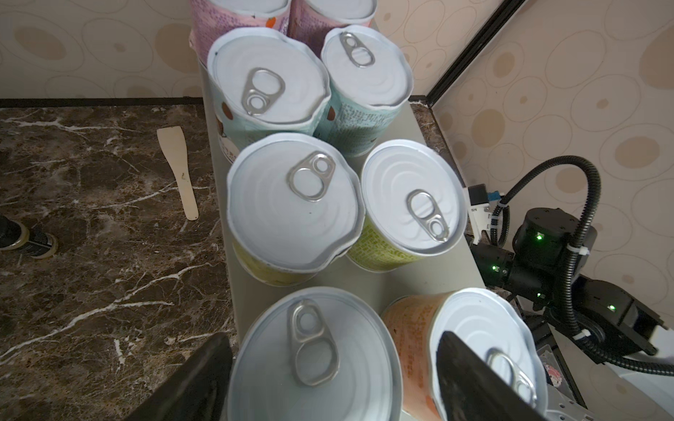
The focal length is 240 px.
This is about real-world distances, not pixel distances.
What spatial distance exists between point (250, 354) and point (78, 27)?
63.4 centimetres

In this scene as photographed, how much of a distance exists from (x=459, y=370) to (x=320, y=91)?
0.511 ft

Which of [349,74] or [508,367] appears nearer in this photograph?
[508,367]

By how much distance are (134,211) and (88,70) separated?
28.8 cm

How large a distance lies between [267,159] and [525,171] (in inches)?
30.86

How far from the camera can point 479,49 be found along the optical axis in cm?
72.4

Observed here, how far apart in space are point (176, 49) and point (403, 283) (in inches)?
24.18

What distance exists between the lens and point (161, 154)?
51.1 cm

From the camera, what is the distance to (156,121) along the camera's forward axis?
53.0cm

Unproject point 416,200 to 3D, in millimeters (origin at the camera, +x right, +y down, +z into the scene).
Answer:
(50, -6, 155)

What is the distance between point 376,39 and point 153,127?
549 mm

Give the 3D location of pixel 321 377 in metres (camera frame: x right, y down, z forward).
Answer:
(-0.007, 0.063, 0.097)

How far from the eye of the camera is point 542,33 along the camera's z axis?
594 millimetres

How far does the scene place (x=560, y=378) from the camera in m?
0.58

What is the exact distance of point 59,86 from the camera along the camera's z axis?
0.48 metres

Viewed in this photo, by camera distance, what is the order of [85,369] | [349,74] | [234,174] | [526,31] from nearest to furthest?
[234,174] → [349,74] → [85,369] → [526,31]

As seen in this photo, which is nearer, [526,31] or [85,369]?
[85,369]

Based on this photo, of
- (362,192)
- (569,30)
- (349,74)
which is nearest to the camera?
(362,192)

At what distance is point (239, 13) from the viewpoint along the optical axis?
0.16 m

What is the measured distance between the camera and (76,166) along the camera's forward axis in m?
0.45

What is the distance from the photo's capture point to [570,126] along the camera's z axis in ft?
1.89

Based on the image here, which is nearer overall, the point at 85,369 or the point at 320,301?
the point at 320,301

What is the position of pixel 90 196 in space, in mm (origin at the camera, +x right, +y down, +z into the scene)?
(-465, -24, 443)
